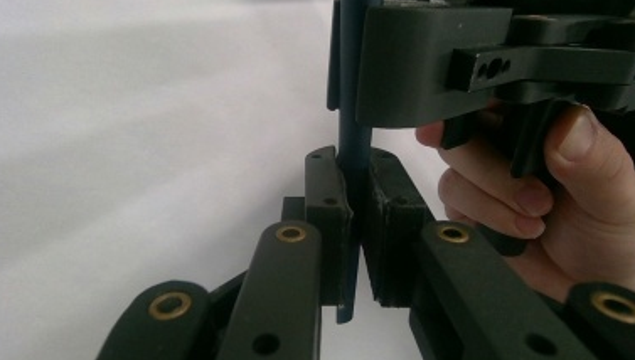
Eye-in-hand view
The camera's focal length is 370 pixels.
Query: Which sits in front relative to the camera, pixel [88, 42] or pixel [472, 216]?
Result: pixel [88, 42]
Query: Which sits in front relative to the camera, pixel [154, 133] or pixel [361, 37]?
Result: pixel [361, 37]
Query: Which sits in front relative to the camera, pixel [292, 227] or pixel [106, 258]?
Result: pixel [292, 227]
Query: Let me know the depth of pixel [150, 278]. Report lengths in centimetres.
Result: ~13.2 centimetres
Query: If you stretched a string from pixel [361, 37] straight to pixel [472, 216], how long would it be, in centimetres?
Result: ~13.4 centimetres
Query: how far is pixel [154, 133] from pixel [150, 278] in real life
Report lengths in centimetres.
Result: ~6.0 centimetres
